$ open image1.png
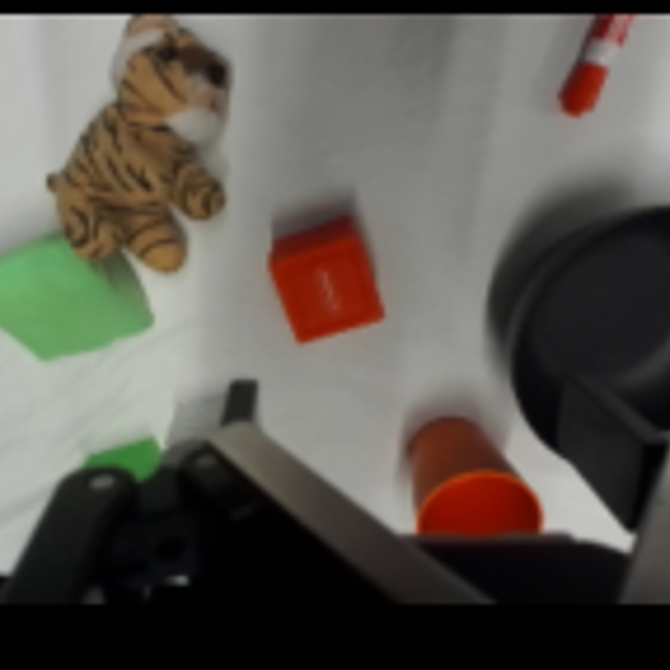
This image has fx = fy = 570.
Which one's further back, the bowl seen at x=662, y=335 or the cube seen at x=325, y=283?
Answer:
the bowl
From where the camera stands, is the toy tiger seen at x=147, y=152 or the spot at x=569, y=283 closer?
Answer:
the toy tiger seen at x=147, y=152
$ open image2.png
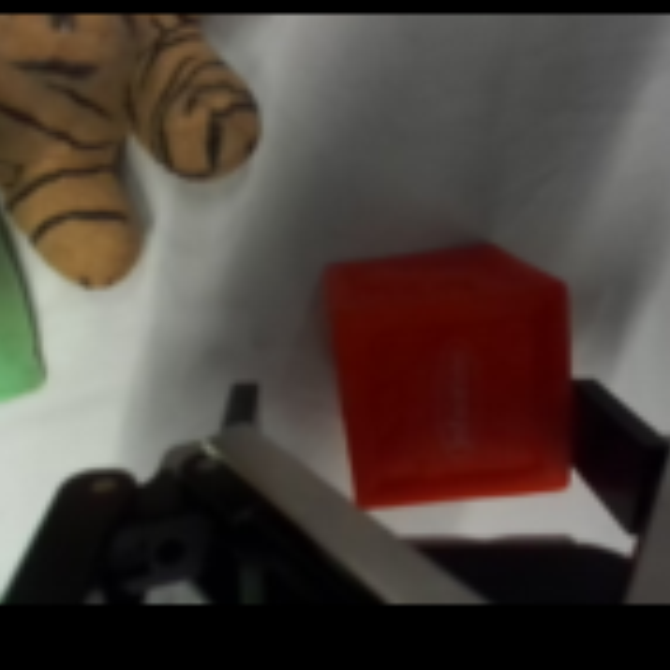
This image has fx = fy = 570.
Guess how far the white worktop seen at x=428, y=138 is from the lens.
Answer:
174 mm
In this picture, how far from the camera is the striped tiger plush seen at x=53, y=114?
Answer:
138 mm
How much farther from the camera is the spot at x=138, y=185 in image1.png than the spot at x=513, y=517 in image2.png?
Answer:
71 mm
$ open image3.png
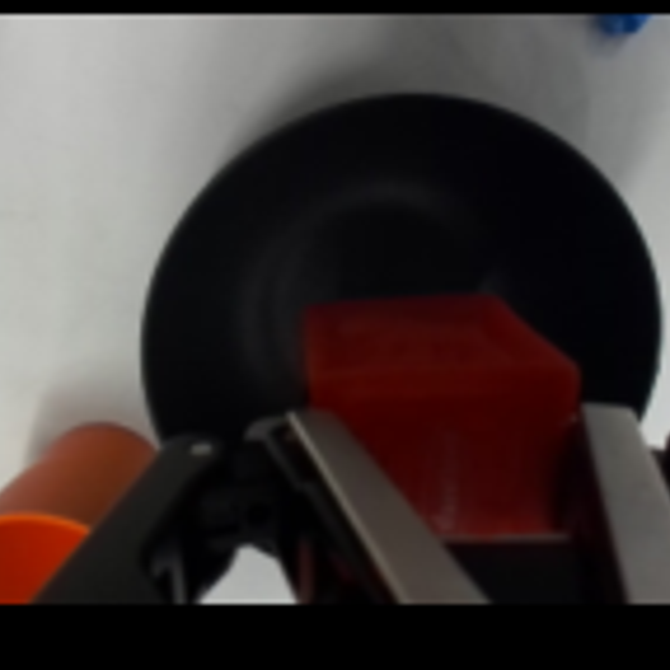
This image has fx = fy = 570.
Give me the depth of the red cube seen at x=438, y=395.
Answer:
118 mm
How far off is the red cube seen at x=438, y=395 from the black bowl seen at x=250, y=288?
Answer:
130 mm
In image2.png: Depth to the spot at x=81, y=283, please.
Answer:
154 mm
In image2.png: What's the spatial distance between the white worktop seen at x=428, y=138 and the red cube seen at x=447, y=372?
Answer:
76 mm
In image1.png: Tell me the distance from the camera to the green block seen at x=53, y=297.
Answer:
335 mm
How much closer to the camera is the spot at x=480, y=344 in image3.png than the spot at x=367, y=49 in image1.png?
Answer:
204 mm
